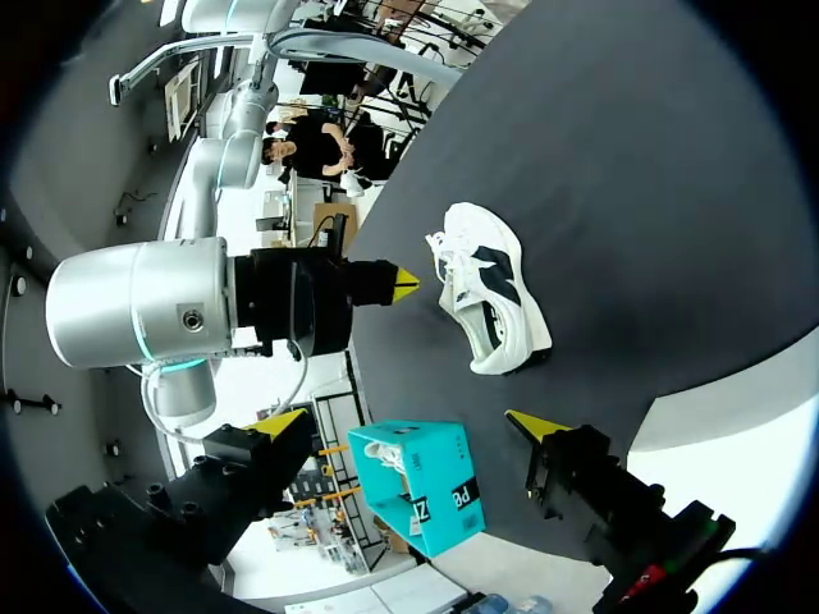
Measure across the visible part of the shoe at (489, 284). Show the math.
True span ≈ 12.8 cm
Edge pixels: (440, 302), (521, 274)
Span in the image = √((521 - 440)² + (302 - 274)²) = 86 px
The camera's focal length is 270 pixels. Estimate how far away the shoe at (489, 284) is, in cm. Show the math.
Distance from the camera = focal length · true span / span in the image = 270 · 12.8 / 86 = 40.2 cm
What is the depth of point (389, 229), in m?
0.746
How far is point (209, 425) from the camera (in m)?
2.372
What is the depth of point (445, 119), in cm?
48.0
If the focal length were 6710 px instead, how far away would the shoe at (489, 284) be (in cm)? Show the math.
Distance from the camera = focal length · true span / span in the image = 6710 · 12.8 / 86 = 998.7 cm
